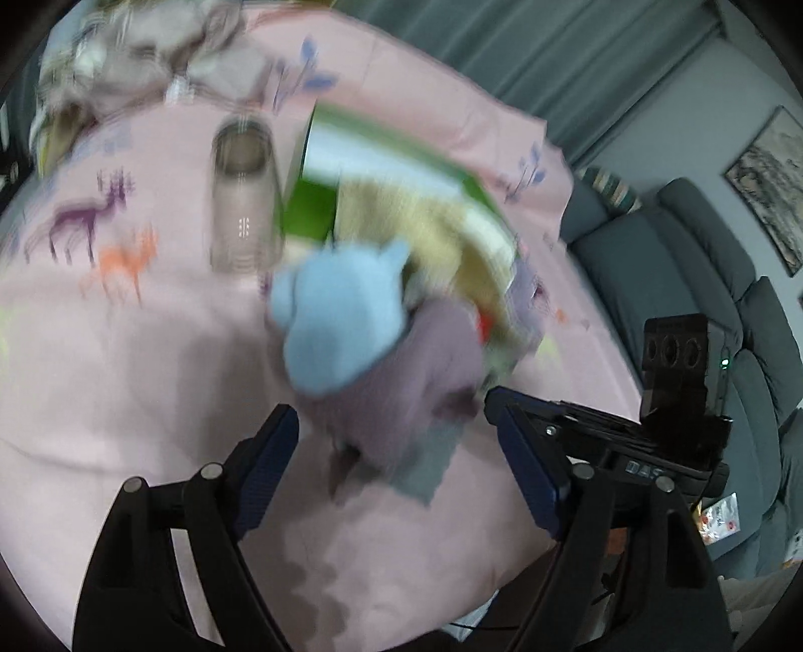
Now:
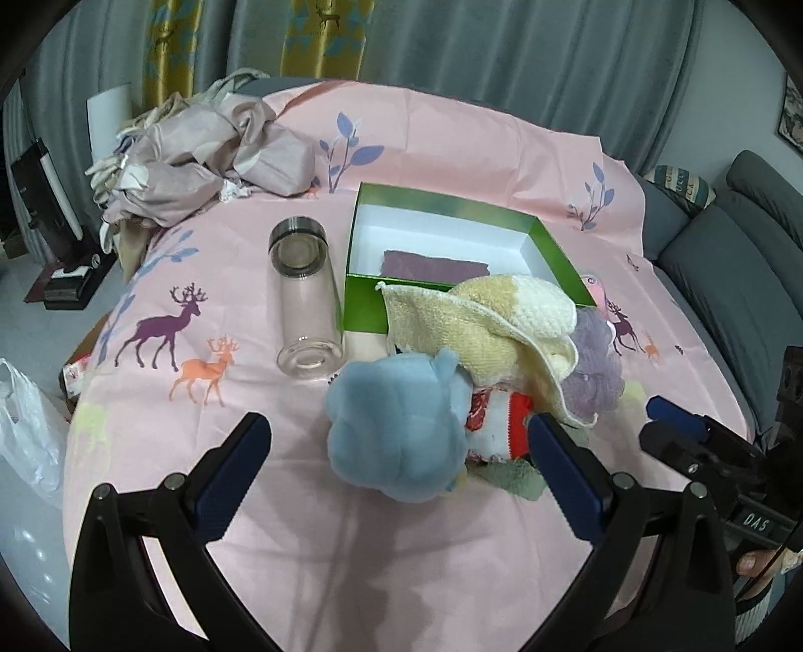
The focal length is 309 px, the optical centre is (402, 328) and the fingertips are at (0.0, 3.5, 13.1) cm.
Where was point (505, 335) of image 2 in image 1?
[455, 236]
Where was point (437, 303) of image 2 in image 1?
[396, 193]
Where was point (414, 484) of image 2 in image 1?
[365, 383]
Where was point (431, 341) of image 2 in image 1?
[381, 233]
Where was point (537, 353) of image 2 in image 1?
[485, 259]
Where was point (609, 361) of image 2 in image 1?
[531, 309]
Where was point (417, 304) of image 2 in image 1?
[375, 193]
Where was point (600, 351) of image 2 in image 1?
[527, 295]
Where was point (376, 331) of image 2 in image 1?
[314, 237]
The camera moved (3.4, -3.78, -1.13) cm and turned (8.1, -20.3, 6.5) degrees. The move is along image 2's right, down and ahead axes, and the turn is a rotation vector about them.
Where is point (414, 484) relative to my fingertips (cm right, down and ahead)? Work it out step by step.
In image 1: (365, 383)
Lens distortion: small
Without the rotation = (365, 383) rotated by (-8.1, 20.3, -6.5) degrees = (486, 430)
Parallax in x = 486 − 414 = 72 px
Pixels from centre = 486 − 402 = 84 px
Depth = (focal length × move right − pixels from centre × move ahead) / parallax = (309 × 3.4 − 84 × (-1.13)) / 72 = (1050.6 − (-94.92)) / 72 = 1145.52 / 72 = 15.9 cm
Right of the camera ≈ 0.7 cm
Down from the camera ≈ 8.9 cm
Offset = (right, down, depth) − fingertips = (0.7, 8.9, 15.9) − (0.0, 3.5, 13.1) = (0.7, 5.4, 2.8) cm
Is that point where the fingertips would close? no
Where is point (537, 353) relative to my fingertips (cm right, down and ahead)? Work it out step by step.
In image 1: (485, 259)
Lens distortion: too large to triangulate
Depth ≈ 19.5 cm
Right of the camera ≈ 9.1 cm
Down from the camera ≈ 1.7 cm
Offset = (right, down, depth) − fingertips = (9.1, 1.7, 19.5) − (0.0, 3.5, 13.1) = (9.1, -1.8, 6.4) cm
Is that point where the fingertips would close? no
